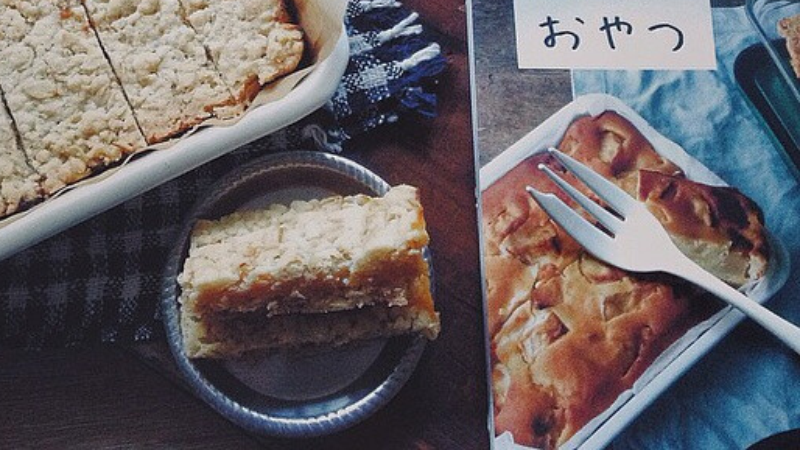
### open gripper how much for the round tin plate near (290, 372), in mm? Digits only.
110

